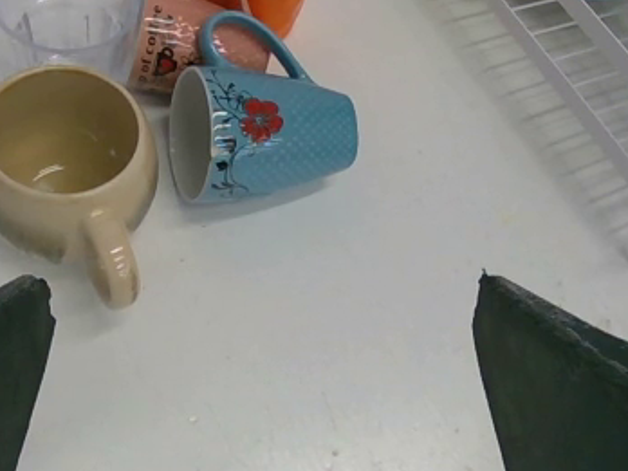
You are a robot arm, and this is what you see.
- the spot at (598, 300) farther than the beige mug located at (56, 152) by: 8.8 cm.
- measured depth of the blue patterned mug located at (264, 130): 40.0 cm.
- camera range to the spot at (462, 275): 47.9 cm.
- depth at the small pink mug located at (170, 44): 43.1 cm.
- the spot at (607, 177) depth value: 55.2 cm.
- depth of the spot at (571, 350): 10.5 cm.
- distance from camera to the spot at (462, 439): 42.6 cm.
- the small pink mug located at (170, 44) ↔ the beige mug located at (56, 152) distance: 9.7 cm.
